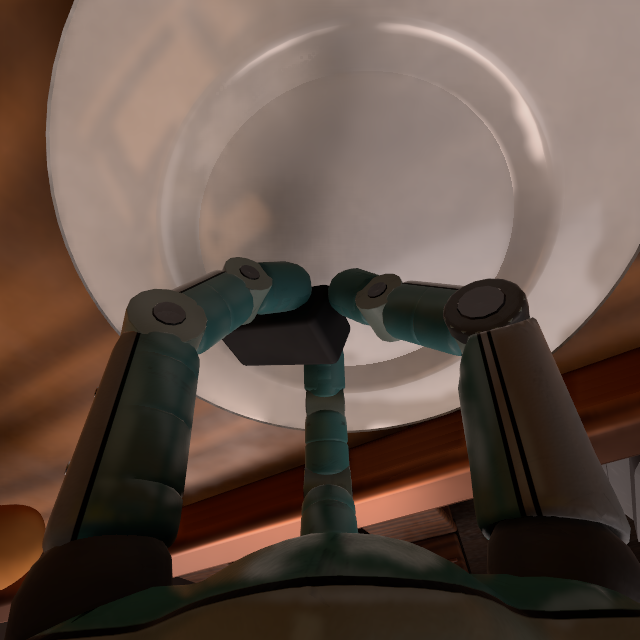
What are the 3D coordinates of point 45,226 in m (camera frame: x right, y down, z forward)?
(-0.131, -0.045, 0.159)

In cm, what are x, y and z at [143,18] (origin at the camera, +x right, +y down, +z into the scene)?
(-5.4, -9.3, 10.3)

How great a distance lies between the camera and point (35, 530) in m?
0.235

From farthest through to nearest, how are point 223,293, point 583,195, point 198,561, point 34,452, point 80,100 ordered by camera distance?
1. point 198,561
2. point 34,452
3. point 583,195
4. point 80,100
5. point 223,293

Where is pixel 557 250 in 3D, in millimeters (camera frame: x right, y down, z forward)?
(112, -33, 157)

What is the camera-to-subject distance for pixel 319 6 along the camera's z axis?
0.338 feet

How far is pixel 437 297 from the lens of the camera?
0.087 metres

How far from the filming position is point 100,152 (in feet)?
0.411

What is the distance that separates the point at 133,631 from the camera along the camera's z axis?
0.109ft

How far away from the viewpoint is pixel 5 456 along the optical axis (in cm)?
28.0

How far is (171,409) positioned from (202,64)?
0.372 feet

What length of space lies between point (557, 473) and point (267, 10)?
14.0 cm

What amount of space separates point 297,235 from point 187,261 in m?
0.055

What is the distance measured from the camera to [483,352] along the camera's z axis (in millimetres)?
68

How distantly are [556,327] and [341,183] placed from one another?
0.466 ft

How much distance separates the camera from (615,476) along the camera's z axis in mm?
443

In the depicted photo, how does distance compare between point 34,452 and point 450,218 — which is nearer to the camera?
point 450,218

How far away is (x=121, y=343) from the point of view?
6.8 cm

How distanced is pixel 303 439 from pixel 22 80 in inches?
10.23

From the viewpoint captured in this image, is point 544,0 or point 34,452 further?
point 34,452

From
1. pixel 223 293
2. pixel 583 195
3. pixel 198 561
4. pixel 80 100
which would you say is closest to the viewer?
pixel 223 293

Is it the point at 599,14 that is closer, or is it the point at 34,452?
the point at 599,14

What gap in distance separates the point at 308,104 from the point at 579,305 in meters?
0.166
